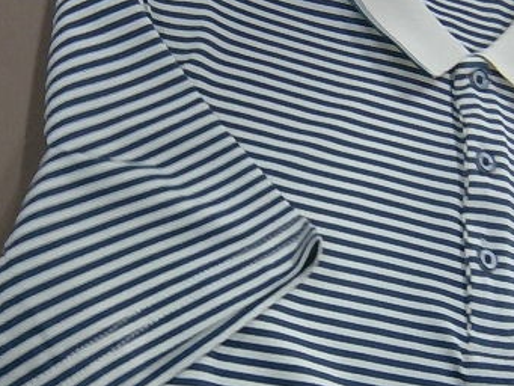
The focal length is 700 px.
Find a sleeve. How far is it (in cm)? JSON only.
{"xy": [152, 240], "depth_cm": 28.2}
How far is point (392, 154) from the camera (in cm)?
34.1
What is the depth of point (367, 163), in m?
0.335
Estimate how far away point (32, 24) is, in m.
0.300
